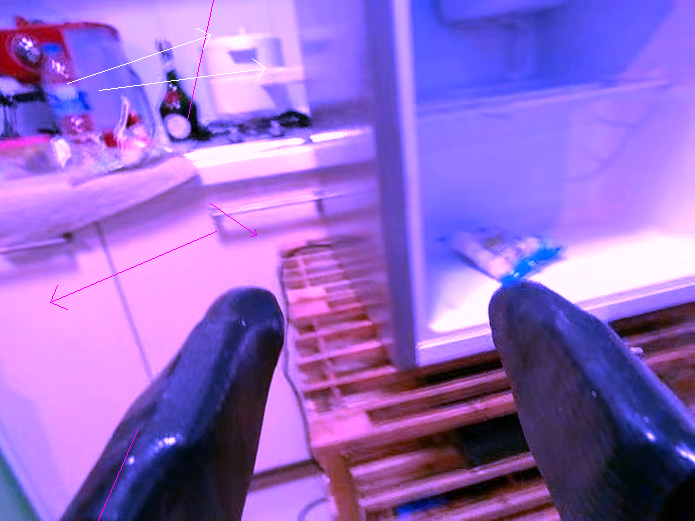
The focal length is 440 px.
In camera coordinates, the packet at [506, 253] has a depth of 0.513m.
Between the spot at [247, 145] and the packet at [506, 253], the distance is 0.487m.
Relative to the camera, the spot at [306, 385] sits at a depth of 0.438m.
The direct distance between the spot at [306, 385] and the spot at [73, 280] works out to 0.556m.
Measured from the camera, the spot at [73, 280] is 0.763m away.
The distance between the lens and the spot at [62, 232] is 0.712m.
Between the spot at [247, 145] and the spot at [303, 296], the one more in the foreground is the spot at [303, 296].
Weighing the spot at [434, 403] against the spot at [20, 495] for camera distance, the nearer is the spot at [434, 403].
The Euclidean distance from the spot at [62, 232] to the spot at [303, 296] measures 0.432m.
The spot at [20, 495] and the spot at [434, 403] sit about 0.948m from each other.
